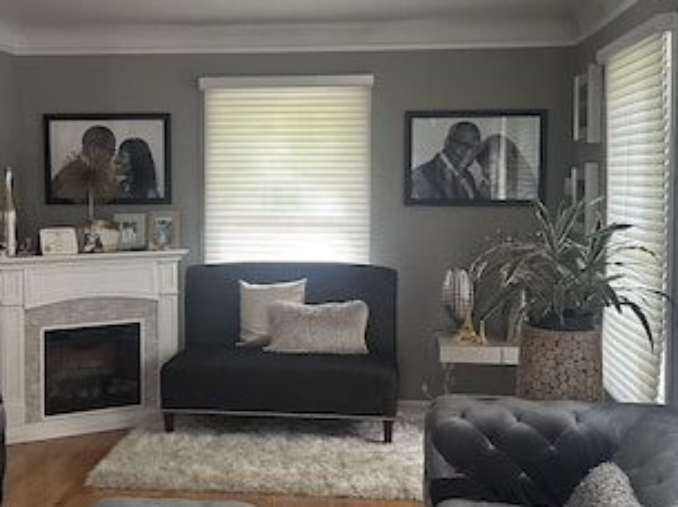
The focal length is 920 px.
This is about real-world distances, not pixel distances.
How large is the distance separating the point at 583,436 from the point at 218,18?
3.40 meters

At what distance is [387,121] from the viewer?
234 inches

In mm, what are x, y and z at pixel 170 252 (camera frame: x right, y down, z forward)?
(-1069, -9, 5730)

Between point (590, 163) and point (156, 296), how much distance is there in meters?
2.66

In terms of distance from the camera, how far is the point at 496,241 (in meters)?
5.95

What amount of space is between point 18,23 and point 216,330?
2287 mm

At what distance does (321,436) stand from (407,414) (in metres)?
0.84

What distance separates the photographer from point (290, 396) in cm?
524

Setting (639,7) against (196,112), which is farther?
(196,112)

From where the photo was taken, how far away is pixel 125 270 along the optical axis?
5580 mm

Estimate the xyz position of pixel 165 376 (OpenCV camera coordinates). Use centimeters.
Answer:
(-101, 71, 528)

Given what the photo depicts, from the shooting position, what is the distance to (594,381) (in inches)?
147

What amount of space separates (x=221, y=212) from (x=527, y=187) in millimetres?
1980

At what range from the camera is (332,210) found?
19.9 feet

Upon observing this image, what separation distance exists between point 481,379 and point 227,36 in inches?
107

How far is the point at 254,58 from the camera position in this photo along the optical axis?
5.95 m

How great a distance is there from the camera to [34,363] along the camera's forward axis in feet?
17.4

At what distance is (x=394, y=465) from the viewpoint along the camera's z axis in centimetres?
491

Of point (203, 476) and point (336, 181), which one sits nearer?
point (203, 476)

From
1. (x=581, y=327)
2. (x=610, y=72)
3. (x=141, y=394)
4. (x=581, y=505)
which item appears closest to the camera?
(x=581, y=505)

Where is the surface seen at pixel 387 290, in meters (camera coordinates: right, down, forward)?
(0.30, 0.22, 5.80)

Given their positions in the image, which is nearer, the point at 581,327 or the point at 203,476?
the point at 581,327

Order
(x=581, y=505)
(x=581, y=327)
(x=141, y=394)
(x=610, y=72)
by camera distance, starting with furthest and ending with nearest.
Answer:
(x=141, y=394), (x=610, y=72), (x=581, y=327), (x=581, y=505)
